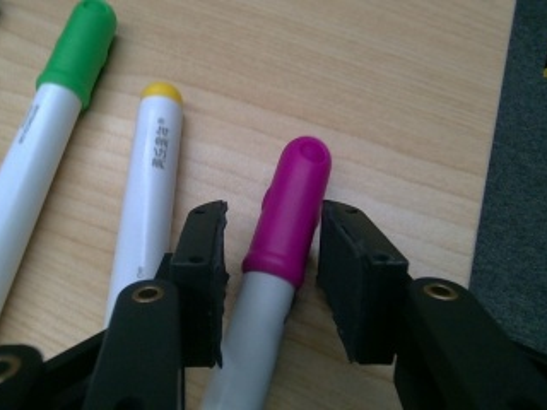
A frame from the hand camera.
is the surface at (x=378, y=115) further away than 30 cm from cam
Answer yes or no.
No.

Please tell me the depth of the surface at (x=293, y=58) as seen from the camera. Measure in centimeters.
Roughly 15.2 cm.

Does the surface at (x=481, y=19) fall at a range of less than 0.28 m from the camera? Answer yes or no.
Yes.

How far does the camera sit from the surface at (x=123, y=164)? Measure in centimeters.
Roughly 12.6 cm.

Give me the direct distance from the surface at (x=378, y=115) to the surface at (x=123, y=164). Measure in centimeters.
Roughly 9.5 cm.

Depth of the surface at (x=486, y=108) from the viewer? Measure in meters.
Roughly 0.148 m.

